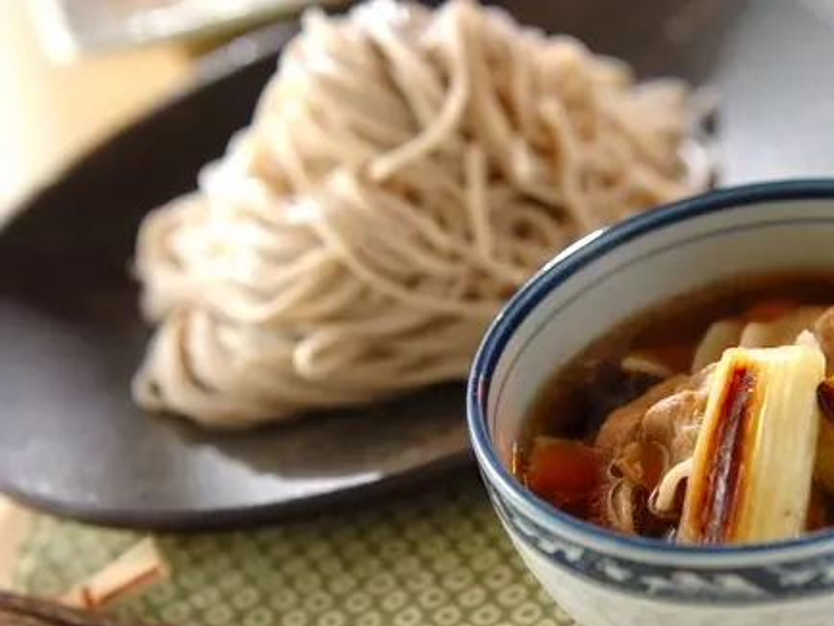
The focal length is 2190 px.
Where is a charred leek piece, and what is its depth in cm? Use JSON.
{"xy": [754, 448], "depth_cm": 41.0}
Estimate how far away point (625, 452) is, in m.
0.445
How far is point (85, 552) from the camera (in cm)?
57.4
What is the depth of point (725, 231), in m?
0.470
